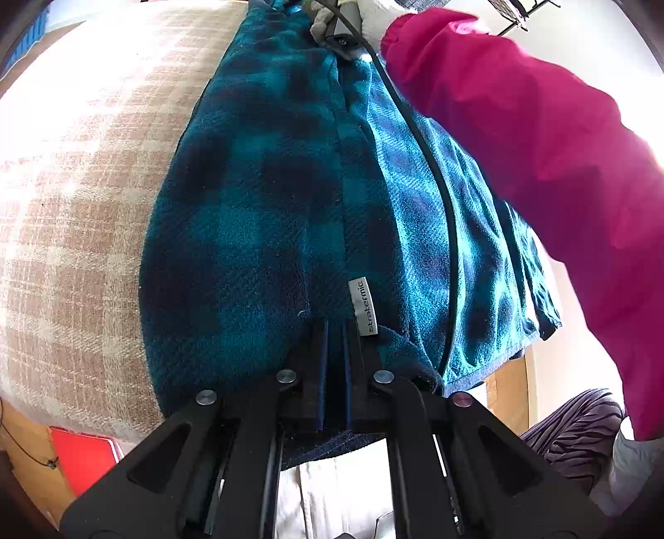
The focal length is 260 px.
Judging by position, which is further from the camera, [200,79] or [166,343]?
[200,79]

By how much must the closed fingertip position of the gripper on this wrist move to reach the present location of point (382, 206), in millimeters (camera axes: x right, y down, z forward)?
(31, -71, 23)

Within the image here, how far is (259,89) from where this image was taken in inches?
5.57

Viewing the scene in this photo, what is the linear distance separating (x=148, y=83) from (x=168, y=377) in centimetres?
23.3

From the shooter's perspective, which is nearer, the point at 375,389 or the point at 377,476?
the point at 375,389

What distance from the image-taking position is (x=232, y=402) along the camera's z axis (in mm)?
66

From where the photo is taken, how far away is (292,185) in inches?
5.29

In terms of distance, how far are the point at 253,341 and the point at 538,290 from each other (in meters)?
0.473

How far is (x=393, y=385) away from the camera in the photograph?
0.239ft

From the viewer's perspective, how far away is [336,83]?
0.640 ft

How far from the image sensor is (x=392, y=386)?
0.073 metres

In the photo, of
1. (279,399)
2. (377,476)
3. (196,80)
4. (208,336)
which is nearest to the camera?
(279,399)

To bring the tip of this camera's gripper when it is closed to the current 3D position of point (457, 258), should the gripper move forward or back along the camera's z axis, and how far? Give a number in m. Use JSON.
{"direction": "forward", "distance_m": 0.056}

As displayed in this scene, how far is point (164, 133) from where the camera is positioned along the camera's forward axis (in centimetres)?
13.2

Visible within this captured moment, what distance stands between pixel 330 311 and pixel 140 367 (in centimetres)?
9.9

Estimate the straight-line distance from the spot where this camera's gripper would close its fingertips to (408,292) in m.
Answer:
0.047

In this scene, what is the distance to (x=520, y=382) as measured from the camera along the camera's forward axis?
0.905 metres

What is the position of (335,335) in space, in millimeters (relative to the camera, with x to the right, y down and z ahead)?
(1, 32, 115)

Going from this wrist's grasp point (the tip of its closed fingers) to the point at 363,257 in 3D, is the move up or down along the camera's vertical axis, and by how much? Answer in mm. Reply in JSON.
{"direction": "up", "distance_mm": 39}

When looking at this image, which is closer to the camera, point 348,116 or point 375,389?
point 375,389

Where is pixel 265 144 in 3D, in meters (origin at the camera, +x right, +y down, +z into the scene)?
(-0.039, -0.071, 0.134)

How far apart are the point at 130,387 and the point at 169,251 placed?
0.230 ft

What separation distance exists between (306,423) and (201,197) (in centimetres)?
10.4

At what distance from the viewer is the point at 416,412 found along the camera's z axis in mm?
60

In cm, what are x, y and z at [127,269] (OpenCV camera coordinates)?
(-10.5, 0.2, 10.0)

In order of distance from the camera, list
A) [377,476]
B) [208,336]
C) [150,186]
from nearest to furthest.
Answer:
[208,336] < [150,186] < [377,476]

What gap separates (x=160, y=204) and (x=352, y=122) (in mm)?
152
